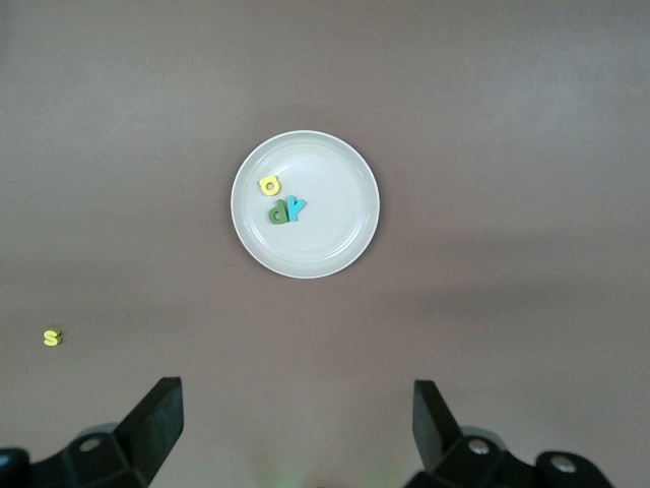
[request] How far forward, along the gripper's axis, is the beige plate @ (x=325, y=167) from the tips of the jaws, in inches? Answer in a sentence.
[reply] The forward offset of the beige plate @ (x=325, y=167) from the gripper's fingertips along the gripper's axis is 15.2 in.
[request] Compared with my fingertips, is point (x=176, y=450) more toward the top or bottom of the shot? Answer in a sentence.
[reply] Point (x=176, y=450) is closer to the bottom edge than the fingertips.
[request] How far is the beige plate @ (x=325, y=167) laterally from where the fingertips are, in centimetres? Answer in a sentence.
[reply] The side-to-side move that centers the gripper on the beige plate @ (x=325, y=167) is 1.2 cm to the right.
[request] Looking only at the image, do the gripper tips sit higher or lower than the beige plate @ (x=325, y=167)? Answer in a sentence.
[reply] The gripper tips are lower in the image.
